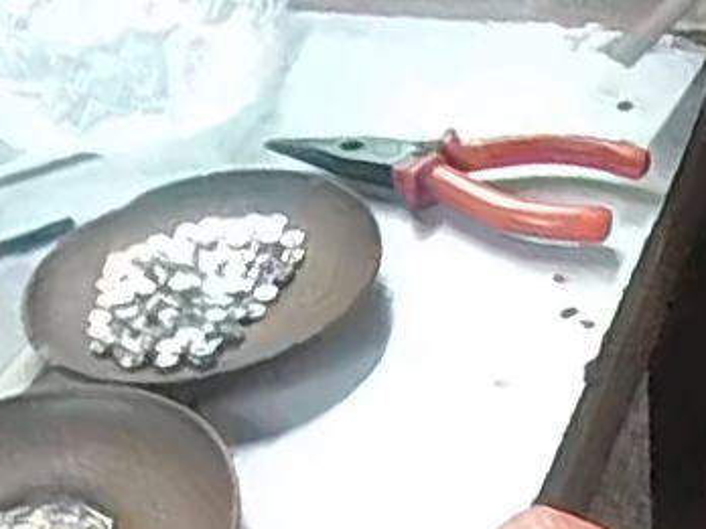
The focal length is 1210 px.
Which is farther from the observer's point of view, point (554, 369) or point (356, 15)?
point (356, 15)

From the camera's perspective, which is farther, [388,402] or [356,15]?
[356,15]

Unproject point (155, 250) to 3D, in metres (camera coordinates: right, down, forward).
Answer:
(-0.068, -0.005, 0.431)

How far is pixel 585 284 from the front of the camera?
0.390m

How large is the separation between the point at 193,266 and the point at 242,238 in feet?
0.073

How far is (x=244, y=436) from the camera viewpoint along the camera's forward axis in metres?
0.365

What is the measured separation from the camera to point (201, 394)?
1.216ft

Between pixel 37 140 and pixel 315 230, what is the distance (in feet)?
0.512

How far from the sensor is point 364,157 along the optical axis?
0.457 meters

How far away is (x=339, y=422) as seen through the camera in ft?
1.198

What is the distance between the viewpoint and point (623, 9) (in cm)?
56.2

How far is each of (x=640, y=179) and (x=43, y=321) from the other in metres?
0.211

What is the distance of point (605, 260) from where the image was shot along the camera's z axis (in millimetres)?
401

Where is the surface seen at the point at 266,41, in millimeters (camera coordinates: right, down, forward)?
(-36, -96, 536)

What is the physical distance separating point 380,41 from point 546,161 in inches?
6.78

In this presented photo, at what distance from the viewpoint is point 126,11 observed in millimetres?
519

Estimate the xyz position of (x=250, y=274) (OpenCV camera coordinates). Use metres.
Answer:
(-0.034, 0.004, 0.410)

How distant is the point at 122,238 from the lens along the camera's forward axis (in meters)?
0.438

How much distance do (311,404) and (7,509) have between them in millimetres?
90

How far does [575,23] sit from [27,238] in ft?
0.850
